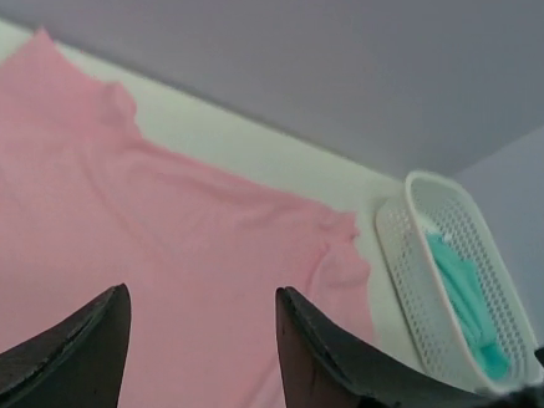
Q: left or right to line up w/ the pink cloth at (41, 202)?
A: Left
Q: fingertips to the pink cloth at (41, 202), forward component along the gripper's pointing direction only? No need to be exact. Write numbers in words.
A: Twenty-four centimetres
